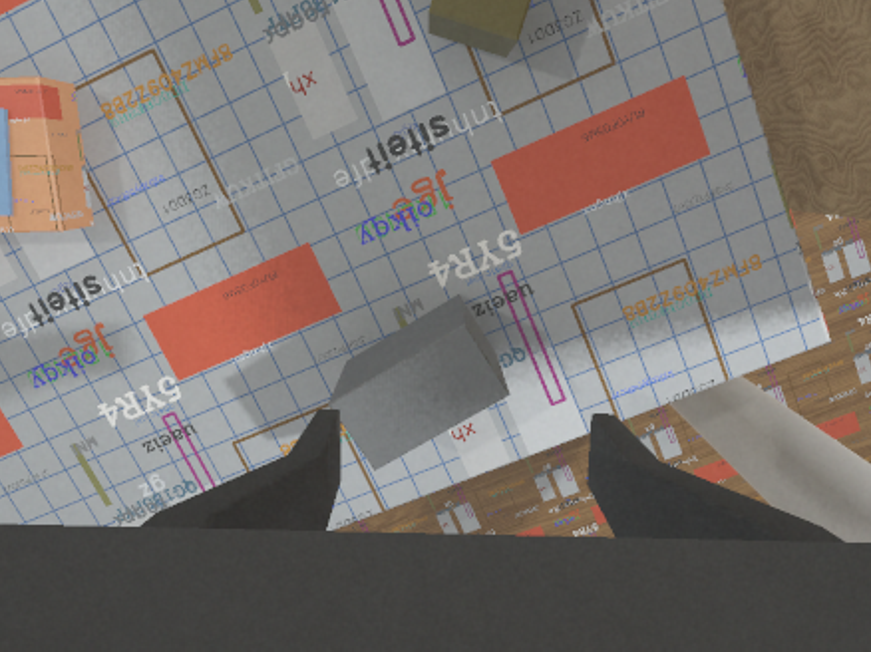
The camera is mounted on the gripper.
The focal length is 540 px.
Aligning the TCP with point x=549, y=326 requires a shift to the right.
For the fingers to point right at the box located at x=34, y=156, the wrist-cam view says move up.
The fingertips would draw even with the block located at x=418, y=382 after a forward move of ten centimetres.
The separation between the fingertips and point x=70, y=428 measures twenty-eight centimetres.
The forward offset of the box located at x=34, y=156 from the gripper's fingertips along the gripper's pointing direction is thirteen centimetres.
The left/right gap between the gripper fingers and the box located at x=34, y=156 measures nineteen centimetres to the left.
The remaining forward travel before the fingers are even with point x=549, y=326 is sixteen centimetres.
